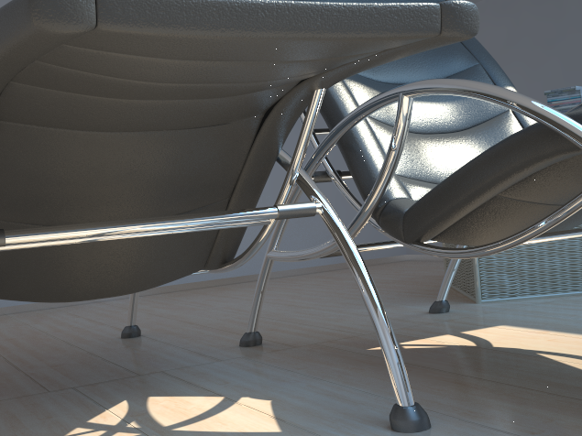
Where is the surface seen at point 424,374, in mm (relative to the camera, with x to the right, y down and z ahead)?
(320, 375, 1944)

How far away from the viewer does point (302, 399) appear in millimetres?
1789

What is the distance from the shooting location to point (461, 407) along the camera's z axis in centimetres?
161

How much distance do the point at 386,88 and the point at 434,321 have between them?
0.86 meters

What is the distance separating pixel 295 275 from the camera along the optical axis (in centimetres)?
511

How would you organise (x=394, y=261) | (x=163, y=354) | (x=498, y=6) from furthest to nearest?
(x=394, y=261) > (x=498, y=6) > (x=163, y=354)

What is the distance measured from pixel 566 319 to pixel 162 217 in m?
1.54

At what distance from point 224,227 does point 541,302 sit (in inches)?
65.1

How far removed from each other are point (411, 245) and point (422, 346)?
0.52 m

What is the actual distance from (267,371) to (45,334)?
4.89ft

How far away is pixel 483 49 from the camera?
2568 mm

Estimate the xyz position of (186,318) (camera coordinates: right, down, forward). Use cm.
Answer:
(-44, 43, 343)

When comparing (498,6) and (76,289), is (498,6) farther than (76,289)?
Yes

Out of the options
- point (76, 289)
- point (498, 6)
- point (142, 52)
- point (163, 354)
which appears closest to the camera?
point (142, 52)

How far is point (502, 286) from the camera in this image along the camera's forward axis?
3104 millimetres

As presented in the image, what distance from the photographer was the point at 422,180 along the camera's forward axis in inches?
82.9

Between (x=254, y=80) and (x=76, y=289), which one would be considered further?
(x=76, y=289)

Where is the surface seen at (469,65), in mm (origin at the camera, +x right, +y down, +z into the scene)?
(542, -462, 2498)

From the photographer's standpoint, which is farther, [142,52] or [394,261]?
[394,261]

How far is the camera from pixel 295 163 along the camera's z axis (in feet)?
5.45

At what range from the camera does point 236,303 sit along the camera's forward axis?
3.82m

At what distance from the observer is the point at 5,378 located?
7.77 feet

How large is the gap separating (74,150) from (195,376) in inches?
33.9
